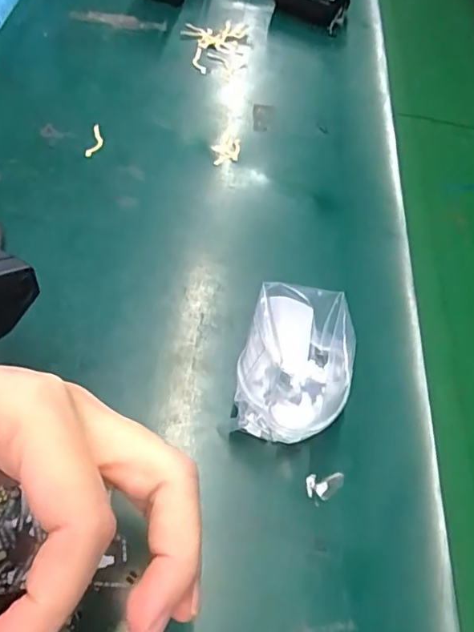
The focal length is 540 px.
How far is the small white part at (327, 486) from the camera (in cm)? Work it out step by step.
Edges: (305, 483), (343, 483)
Actual size: about 1.9 cm
Size in pixels = 343 - 305 = 38 px
Distance = focal length * actual size / size in pixels = 540 * 1.9 / 38 = 27.0 cm
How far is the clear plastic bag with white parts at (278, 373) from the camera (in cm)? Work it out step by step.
Edges: (320, 288), (277, 443)
Actual size: about 8.2 cm
Size in pixels = sqrt((320 - 277)^2 + (443 - 288)^2) = 161 px
Distance = focal length * actual size / size in pixels = 540 * 8.2 / 161 = 27.5 cm
